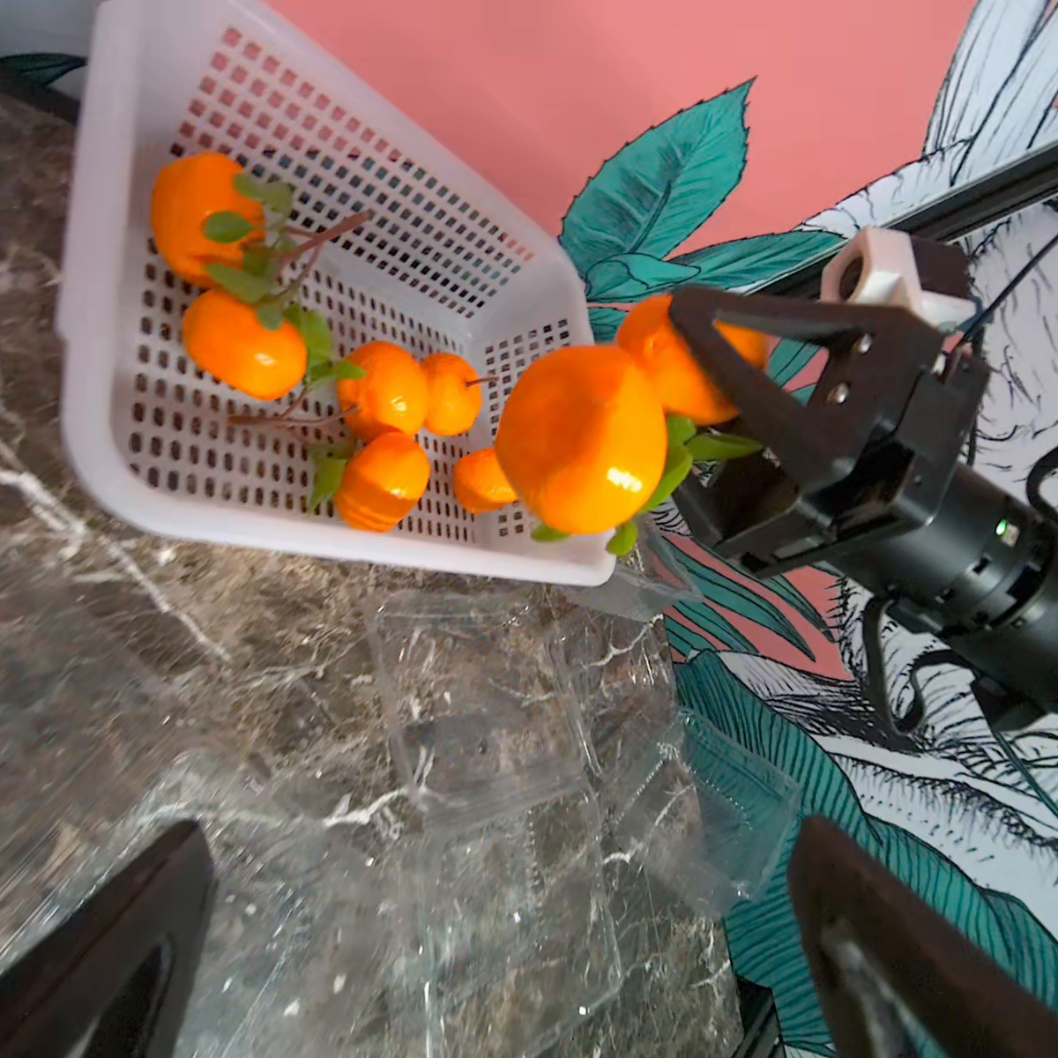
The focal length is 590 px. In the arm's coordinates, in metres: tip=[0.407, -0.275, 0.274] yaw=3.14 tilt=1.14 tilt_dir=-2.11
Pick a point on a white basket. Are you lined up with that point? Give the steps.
White basket: at (70, 302)
Where the gripper would land if lowered straight down: (48, 822)
Gap right in the picture ≈ -0.061 m (measured in the arm's xy plane; from this camera angle, the point appears right of the landing spot)
Gap up in the picture ≈ 0.155 m
Picture right, in the arm's axes = (cos(yaw), sin(yaw)) = (cos(3.14), sin(3.14)) = (-1.000, 0.002)
Picture up, in the arm's axes = (-sin(yaw), cos(yaw)) = (-0.002, -1.000)
Move = gap right * picture right + gap up * picture up = -0.061 * (-1.000, 0.002) + 0.155 * (-0.002, -1.000) = (0.061, -0.155) m
New position = tip + move = (0.407, -0.275) + (0.061, -0.155) = (0.468, -0.430) m
Distance to move = sqrt(0.061^2 + (-0.155)^2) = 0.167 m
Lined up (within 0.02 m)? 0.167 >= 0.02, so no
